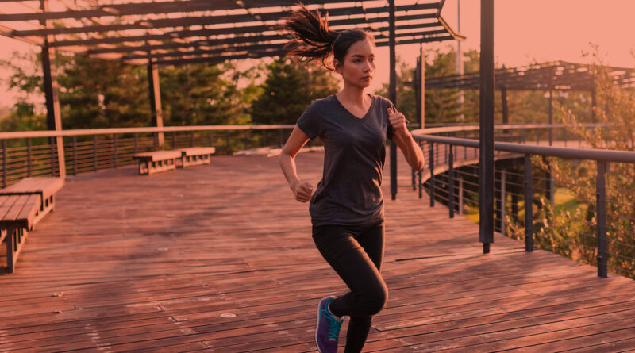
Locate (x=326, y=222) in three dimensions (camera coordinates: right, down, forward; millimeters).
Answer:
(40, 202, 2684)

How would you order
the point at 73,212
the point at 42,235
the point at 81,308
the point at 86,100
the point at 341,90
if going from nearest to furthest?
1. the point at 341,90
2. the point at 81,308
3. the point at 42,235
4. the point at 73,212
5. the point at 86,100

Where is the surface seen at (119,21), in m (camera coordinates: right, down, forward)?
(-12.32, -9.63, 38.06)

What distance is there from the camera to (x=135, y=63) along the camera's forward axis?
18.8 metres

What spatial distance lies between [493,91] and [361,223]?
2.89 m

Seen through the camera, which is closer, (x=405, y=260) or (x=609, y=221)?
(x=405, y=260)

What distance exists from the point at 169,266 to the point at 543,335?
3.14 metres

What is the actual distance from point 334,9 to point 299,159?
5.72m

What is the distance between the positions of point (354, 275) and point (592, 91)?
1211 inches

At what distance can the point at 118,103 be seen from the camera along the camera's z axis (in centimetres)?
3831

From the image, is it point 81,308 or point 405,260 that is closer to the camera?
point 81,308

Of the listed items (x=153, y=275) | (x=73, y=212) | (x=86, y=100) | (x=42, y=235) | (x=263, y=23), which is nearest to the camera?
(x=153, y=275)

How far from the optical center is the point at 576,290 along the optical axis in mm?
4234

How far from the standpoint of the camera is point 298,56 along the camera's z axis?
10.7 feet

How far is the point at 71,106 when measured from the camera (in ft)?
126

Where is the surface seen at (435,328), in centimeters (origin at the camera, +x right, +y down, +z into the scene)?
(68, 87, 353)

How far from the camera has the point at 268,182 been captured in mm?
12023

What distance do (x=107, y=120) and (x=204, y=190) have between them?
29.6m

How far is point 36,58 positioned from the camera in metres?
47.2

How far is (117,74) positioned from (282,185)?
3033cm

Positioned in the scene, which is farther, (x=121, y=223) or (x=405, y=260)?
(x=121, y=223)

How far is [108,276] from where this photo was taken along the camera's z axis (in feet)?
16.2

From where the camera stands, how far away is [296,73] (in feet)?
132
